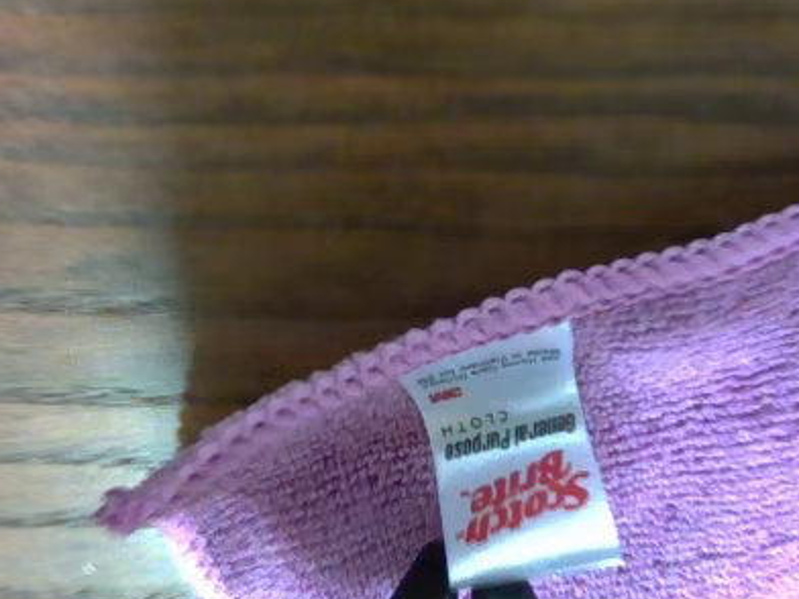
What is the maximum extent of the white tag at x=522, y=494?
around 2.8 cm

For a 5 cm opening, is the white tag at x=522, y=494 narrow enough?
yep

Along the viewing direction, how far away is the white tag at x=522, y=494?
around 7.9 cm

